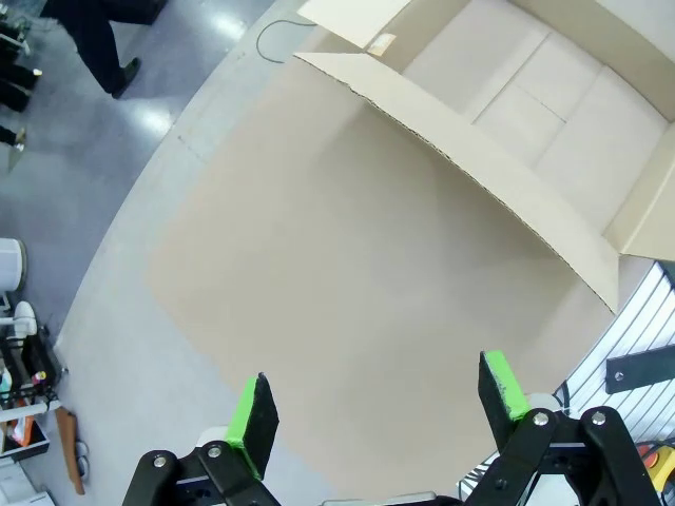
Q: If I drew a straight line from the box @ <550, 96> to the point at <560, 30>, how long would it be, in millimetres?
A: It comes to 120 mm.
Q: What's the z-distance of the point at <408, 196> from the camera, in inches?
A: Depth: 19 in.
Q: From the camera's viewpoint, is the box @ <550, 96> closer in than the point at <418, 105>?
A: no
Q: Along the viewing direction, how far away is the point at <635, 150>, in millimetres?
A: Approximately 380 mm.
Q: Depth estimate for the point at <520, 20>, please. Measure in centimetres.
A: Maybe 43 cm.
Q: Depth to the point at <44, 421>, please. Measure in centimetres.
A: 205 cm or so.
